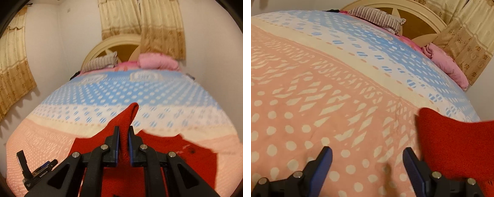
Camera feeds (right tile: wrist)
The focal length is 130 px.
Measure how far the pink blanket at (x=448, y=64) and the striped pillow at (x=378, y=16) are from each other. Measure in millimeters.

About 865 millimeters.

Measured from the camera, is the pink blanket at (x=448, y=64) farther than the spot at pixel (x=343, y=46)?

yes

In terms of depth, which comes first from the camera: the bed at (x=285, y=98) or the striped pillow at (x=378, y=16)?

The bed is closer to the camera.

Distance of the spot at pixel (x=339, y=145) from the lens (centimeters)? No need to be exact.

About 12 centimeters from the camera.

